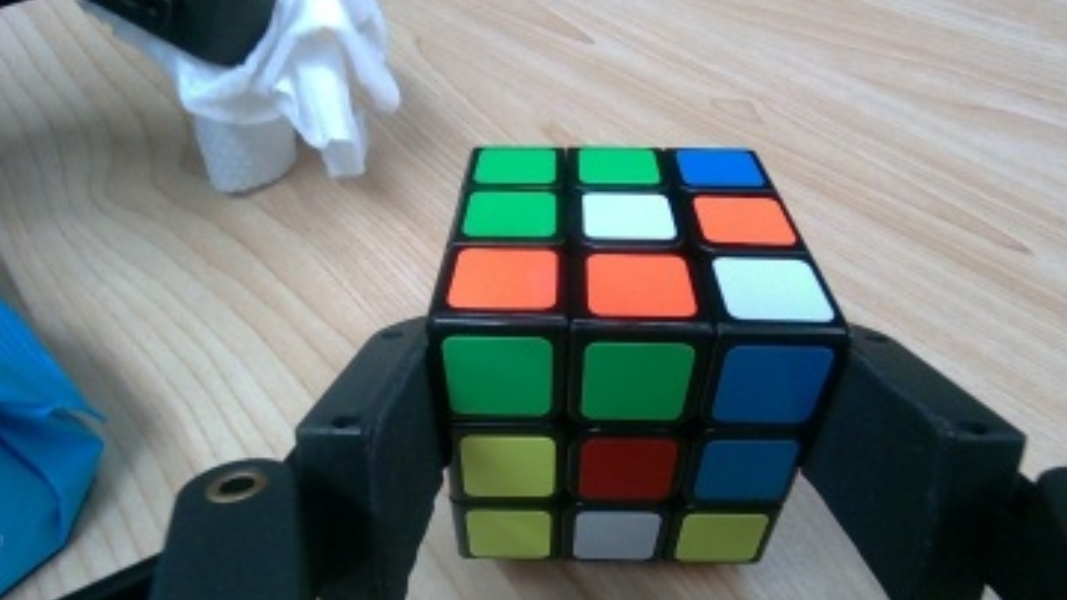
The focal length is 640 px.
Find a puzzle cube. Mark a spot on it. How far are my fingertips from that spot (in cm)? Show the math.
Where the fingertips would meet: at (610, 385), depth ≈ 11.2 cm
Puzzle cube: at (625, 350), depth ≈ 7.9 cm
Forward = object depth - fingertip depth = 7.9 - 11.2 = -3.3 cm
Right of the fingertips ≈ -0.1 cm
Down from the fingertips ≈ -0.7 cm
Total distance = sqrt(forward^2 + right^2 + down^2) = sqrt((-3.3)^2 + (-0.1)^2 + (-0.7)^2) = 3.4 cm
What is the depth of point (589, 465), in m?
0.092
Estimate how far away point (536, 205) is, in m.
0.098
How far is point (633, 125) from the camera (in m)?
0.225
